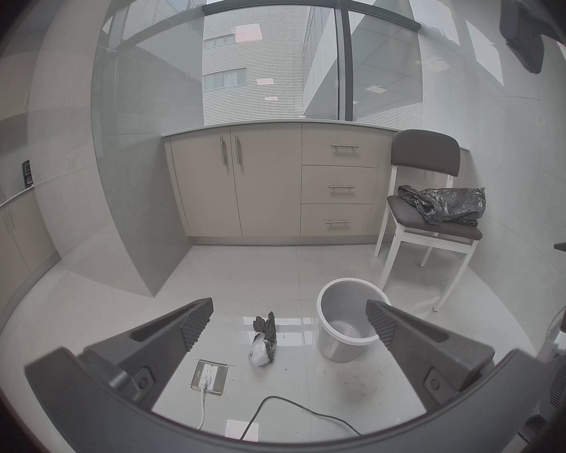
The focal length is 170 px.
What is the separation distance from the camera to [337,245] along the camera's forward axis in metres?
1.146

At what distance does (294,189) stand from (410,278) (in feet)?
2.834

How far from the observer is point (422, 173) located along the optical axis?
828 mm

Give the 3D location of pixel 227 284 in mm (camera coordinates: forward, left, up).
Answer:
(839, 296, -313)

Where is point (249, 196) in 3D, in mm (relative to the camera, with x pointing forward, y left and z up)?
(929, 195, 174)

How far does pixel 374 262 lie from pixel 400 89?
1.453 m

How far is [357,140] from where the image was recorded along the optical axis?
0.767 meters

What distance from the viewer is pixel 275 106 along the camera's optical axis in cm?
117.4

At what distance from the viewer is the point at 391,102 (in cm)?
101.8

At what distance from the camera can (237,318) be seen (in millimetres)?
659

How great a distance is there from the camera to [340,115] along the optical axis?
1112 mm

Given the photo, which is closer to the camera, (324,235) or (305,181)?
(305,181)

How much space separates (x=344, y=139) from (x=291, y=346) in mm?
985

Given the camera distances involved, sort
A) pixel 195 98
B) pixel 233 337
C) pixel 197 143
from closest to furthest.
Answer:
pixel 233 337 < pixel 197 143 < pixel 195 98

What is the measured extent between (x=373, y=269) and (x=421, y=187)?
0.634 m

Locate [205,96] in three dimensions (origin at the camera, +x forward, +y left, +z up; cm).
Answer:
(113.4, 68.9, 113.6)

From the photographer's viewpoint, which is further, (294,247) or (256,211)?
(294,247)

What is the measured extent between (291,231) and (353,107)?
104.9 cm

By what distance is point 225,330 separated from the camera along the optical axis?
1.988 ft

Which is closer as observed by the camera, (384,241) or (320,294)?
(320,294)

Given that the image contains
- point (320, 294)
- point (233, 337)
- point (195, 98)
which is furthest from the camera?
point (195, 98)

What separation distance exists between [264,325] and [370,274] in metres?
0.660

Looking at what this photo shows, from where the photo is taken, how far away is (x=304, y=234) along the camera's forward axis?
104.7 centimetres
